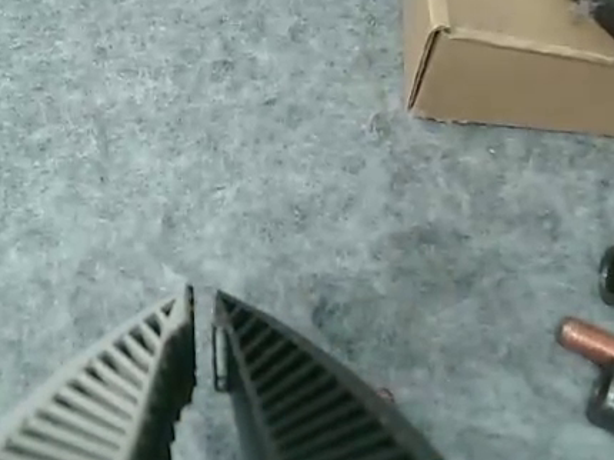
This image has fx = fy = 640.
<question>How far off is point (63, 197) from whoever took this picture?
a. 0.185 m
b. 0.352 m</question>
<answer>a.</answer>
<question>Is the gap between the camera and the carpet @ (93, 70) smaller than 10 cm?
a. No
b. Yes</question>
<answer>a.</answer>
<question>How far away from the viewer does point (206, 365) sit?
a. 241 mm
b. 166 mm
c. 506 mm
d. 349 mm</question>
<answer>b.</answer>
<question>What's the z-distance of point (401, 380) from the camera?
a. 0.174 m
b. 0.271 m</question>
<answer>a.</answer>
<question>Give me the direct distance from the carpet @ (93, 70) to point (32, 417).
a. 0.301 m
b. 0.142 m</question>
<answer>b.</answer>
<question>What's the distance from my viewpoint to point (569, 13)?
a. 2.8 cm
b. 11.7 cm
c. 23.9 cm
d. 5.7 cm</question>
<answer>c.</answer>
